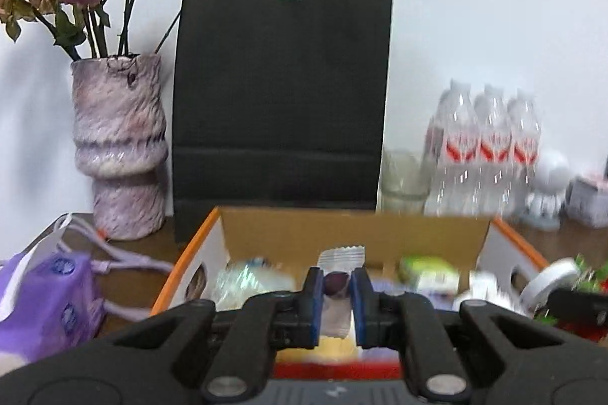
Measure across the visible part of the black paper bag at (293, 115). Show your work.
Real span ≈ 25.2 cm
Endpoints: (173, 110), (383, 120)
Span in pixels = sqrt((383 - 173)^2 + (120 - 110)^2) = 210 px
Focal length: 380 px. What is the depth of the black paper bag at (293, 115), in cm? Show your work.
Depth = focal length * real span / span in pixels = 380 * 25.2 / 210 = 45.6 cm
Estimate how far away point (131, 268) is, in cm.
38.8
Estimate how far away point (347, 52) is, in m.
0.422
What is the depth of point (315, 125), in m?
0.443
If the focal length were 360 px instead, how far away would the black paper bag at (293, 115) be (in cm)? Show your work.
Depth = focal length * real span / span in pixels = 360 * 25.2 / 210 = 43.2 cm
